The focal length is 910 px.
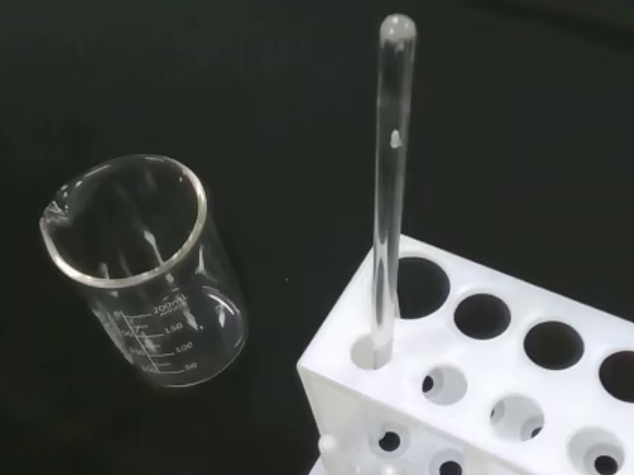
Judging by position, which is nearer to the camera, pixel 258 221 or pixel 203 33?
pixel 258 221

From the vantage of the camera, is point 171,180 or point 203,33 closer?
point 171,180

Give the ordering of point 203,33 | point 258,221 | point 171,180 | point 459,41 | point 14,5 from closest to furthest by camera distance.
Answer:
point 171,180 → point 258,221 → point 459,41 → point 203,33 → point 14,5

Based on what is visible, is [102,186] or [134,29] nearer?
[102,186]

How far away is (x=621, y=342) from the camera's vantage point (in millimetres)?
332

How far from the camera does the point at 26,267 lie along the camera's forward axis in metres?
0.507

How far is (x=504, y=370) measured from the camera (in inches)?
13.04

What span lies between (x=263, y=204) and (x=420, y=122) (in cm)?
10.4

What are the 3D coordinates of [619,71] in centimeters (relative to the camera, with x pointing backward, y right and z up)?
(-52.8, 17.5, 9.7)

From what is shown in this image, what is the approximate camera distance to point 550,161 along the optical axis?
49.7 cm

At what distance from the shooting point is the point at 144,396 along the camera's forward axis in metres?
0.449

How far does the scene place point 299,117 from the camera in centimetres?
54.5

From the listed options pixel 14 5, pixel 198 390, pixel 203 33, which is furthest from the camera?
pixel 14 5

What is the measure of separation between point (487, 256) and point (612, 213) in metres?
0.069

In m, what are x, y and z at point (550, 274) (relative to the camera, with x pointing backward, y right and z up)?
(-0.455, 0.117, -0.019)

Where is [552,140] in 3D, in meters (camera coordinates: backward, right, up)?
(-0.506, 0.131, 0.054)

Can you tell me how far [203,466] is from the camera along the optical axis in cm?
42.3

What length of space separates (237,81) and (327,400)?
0.268 metres

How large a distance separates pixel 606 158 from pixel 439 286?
0.178 m

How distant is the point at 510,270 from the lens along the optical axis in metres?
0.461

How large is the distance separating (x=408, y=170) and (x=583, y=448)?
22.2cm

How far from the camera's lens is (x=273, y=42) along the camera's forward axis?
1.923ft

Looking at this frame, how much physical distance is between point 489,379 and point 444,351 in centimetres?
2.0
